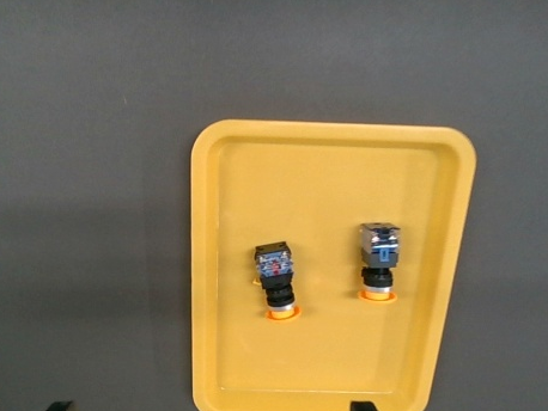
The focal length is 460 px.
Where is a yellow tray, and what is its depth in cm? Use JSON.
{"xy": [297, 182], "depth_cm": 46.3}
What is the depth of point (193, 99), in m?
0.438
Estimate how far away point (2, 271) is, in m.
0.498
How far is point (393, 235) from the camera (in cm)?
44.7
